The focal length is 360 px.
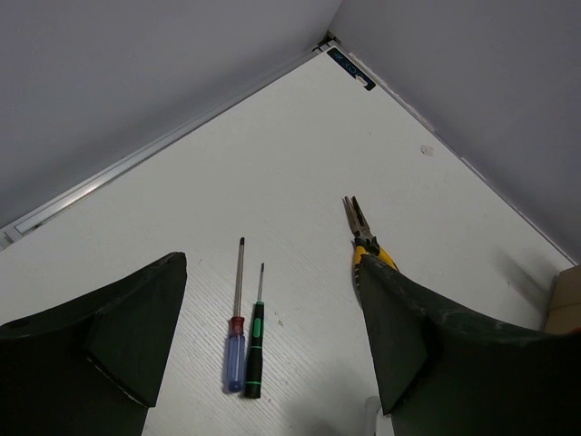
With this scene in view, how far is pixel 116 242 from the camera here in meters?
0.38

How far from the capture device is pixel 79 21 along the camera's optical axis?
0.917 ft

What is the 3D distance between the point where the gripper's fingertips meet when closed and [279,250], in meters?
0.30

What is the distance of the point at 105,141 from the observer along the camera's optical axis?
0.41m

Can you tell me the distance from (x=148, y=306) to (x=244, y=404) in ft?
0.95

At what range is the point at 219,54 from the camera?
0.47 m

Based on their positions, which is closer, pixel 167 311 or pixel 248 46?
pixel 167 311

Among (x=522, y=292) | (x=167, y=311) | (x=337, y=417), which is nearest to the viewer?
(x=167, y=311)

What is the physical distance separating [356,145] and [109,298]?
1.771ft

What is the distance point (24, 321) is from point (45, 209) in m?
0.36

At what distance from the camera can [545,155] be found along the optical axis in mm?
626

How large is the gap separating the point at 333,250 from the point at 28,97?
36.3 cm

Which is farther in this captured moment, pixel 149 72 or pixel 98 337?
pixel 149 72

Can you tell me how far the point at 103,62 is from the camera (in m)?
0.33

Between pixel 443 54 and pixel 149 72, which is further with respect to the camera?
pixel 443 54

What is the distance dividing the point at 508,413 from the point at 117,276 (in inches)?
14.71

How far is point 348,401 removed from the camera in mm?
394

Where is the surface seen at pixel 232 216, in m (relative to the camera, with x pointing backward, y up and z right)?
(-0.444, 0.006, -0.063)

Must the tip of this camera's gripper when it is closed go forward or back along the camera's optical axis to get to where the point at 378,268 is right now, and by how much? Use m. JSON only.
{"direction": "back", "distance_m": 0.028}

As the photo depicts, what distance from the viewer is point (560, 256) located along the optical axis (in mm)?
661

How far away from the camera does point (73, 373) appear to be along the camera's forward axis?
72 millimetres

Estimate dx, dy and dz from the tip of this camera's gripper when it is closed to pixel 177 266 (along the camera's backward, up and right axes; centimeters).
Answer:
(1.0, -0.1, -3.6)

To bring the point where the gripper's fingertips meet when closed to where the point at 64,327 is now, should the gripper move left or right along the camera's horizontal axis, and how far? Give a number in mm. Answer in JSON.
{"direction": "left", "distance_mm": 40}

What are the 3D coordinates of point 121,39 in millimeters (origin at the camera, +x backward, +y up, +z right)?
(-324, 167, -149)

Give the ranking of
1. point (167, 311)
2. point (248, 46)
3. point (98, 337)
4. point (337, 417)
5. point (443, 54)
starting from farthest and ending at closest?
point (443, 54)
point (248, 46)
point (337, 417)
point (167, 311)
point (98, 337)

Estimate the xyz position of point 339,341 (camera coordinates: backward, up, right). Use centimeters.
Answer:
(-42.3, -14.2, 6.7)

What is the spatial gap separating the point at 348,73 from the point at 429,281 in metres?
0.41
